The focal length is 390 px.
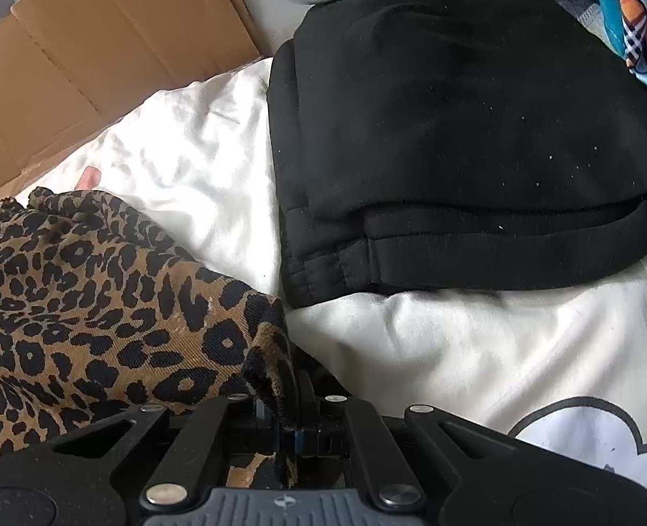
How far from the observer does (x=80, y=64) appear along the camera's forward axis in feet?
1.178

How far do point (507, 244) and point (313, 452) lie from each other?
4.68 inches

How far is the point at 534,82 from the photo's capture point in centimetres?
19.1

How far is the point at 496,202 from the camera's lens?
16.2 centimetres

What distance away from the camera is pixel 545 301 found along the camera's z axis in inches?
6.31

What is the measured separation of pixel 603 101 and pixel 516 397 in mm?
165

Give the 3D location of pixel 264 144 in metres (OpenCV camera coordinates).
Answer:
(-0.040, -0.083, 0.268)

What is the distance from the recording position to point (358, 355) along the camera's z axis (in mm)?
172

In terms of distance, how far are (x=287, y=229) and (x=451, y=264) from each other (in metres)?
0.088

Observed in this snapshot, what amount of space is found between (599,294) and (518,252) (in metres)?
0.045

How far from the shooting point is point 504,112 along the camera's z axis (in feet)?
0.597

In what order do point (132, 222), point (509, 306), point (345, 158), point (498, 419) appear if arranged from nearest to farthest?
point (498, 419) → point (509, 306) → point (345, 158) → point (132, 222)

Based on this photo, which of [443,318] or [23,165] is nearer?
[443,318]

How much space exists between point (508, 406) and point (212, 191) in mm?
222

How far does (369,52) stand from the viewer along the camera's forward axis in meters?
0.215

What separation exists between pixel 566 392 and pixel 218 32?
0.420 meters

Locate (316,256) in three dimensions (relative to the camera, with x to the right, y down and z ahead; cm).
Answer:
(-0.3, -0.3, 19.9)

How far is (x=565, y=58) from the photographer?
0.194 meters

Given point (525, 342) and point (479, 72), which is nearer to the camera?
point (525, 342)

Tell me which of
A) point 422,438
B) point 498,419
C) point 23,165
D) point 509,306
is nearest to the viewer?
point 422,438

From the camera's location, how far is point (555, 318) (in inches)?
6.06

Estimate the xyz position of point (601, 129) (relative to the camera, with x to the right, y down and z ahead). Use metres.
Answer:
(0.145, -0.070, 0.159)

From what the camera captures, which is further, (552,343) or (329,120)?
(329,120)
